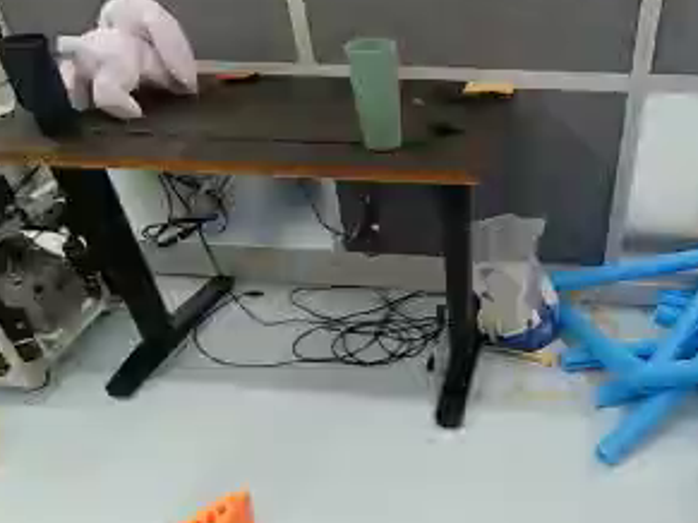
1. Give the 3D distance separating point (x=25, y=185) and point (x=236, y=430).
~0.79 metres
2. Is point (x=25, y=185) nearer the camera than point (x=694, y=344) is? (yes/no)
no
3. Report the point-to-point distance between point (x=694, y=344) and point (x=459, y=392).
Estimated: 0.61 metres.
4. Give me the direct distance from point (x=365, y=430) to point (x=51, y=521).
Somewhere around 0.67 metres.
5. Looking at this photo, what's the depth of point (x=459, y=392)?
That's 1.38 metres.
